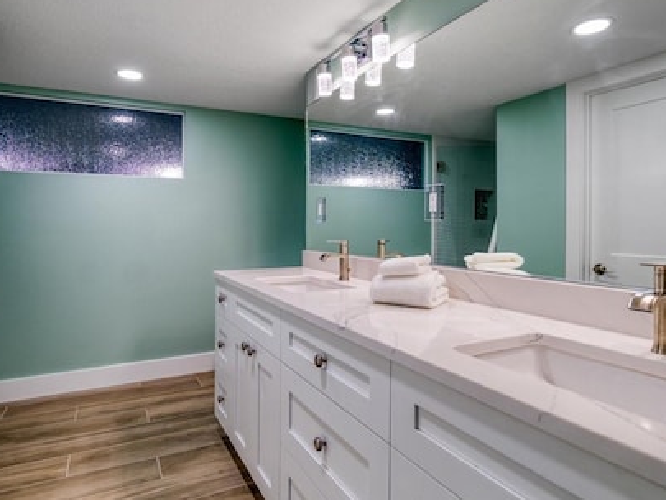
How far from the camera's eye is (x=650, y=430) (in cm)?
56

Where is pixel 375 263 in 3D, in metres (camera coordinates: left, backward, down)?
(-0.20, -2.07, 0.07)

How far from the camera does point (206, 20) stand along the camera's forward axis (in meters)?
1.73

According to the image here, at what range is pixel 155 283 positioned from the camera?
2.92 meters

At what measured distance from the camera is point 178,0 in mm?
1571

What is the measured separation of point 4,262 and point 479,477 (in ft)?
9.71

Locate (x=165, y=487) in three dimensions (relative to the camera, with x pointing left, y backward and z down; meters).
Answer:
(0.75, -1.71, 1.04)

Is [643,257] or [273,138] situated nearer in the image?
[643,257]

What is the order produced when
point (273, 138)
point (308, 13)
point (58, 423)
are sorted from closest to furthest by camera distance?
1. point (308, 13)
2. point (58, 423)
3. point (273, 138)

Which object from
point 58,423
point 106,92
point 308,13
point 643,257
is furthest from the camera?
point 106,92

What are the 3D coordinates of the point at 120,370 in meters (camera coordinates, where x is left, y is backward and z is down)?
(1.57, -2.78, 0.88)

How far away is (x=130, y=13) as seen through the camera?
164 cm

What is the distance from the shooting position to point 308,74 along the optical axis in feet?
8.02

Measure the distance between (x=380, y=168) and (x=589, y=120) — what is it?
1.08 m

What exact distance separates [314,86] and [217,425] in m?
2.10

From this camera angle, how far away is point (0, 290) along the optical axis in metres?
2.39

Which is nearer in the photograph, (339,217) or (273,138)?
(339,217)

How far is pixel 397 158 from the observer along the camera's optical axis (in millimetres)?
2032

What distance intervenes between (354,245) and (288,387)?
1090 mm

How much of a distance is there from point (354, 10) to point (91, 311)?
8.35ft

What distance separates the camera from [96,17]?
1.66m

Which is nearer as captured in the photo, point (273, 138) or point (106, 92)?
point (106, 92)

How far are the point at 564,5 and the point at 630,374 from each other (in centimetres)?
105
